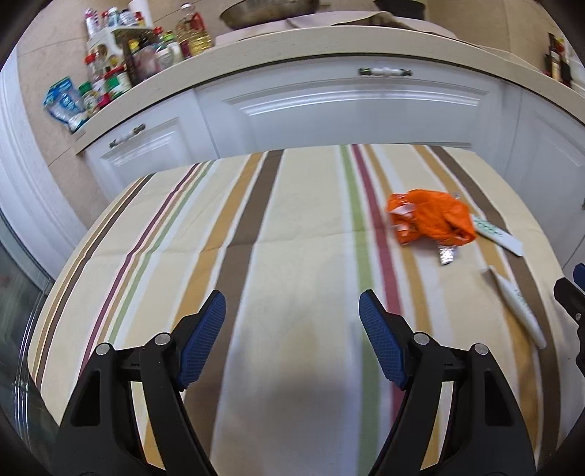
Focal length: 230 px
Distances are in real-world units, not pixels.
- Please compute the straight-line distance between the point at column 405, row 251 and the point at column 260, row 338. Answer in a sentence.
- The distance separating the point at column 405, row 251 and the point at column 260, row 338 is roughly 14.2 centimeters.
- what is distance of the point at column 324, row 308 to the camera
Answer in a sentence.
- Along the camera's viewing axis, the point at column 324, row 308 is 16.3 centimeters out.
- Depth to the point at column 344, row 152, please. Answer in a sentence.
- The point at column 344, row 152 is at a depth of 33.4 centimeters.
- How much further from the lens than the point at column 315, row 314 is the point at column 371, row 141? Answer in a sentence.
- The depth offset of the point at column 371, row 141 relative to the point at column 315, row 314 is 30.4 centimeters.
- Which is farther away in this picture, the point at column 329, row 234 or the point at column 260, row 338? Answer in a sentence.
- Between the point at column 329, row 234 and the point at column 260, row 338, the one lying at greater depth is the point at column 329, row 234.
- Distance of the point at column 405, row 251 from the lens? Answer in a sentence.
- The camera depth at the point at column 405, row 251 is 18.3 centimeters.
